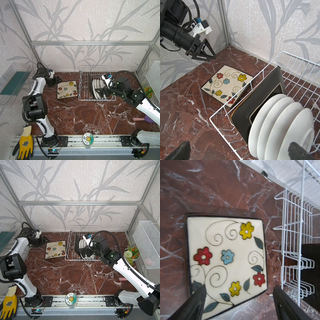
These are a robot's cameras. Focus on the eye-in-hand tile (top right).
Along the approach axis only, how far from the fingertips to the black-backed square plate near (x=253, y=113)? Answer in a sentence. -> Projected onto the approach axis, the distance from the fingertips to the black-backed square plate near (x=253, y=113) comes to 13.2 centimetres.
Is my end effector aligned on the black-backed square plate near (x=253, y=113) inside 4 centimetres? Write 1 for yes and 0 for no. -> 0
